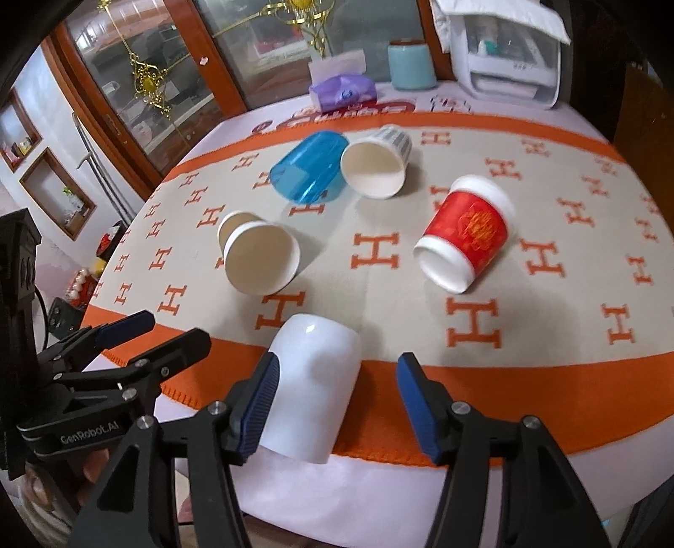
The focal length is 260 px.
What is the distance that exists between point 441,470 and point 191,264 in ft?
1.187

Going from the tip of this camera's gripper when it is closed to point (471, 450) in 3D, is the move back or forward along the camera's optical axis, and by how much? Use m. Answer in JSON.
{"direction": "back", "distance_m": 0.074}

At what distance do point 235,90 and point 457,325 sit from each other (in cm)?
89.9

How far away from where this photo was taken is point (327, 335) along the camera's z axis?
0.522 ft

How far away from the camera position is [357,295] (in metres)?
0.224

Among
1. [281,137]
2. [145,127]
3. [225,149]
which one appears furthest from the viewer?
[145,127]

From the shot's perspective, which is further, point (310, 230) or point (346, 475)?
point (310, 230)

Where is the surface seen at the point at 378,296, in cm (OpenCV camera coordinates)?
(3.5, 0.5, 21.8)

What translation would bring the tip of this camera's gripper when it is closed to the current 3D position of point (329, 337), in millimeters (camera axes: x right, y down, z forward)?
(-7, -7, 29)

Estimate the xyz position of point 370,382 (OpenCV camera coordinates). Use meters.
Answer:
(0.024, 0.069, 0.184)

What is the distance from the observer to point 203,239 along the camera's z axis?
332mm

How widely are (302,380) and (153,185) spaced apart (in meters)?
1.455

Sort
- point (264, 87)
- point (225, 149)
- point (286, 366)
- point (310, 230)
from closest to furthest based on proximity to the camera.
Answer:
1. point (286, 366)
2. point (310, 230)
3. point (225, 149)
4. point (264, 87)

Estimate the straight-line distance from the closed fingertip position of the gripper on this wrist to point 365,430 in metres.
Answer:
0.077

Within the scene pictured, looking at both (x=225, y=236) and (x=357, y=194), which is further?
(x=357, y=194)

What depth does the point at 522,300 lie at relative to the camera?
18.0cm

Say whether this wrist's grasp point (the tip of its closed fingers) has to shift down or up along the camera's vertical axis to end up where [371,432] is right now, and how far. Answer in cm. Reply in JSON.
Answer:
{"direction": "down", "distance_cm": 6.5}

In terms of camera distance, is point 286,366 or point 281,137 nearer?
point 286,366

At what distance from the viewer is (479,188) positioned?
0.167 m

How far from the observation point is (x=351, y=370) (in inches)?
6.25

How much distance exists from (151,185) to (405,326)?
4.824ft

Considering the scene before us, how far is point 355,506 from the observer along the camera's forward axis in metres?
0.137

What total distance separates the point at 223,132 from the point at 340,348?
0.758 metres

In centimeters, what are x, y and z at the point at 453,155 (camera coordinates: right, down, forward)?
(15.8, -18.4, 29.3)

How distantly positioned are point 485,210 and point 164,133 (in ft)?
5.813

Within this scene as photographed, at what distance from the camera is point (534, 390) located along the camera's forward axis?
14.2 cm

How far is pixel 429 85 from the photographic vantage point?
1.435 feet
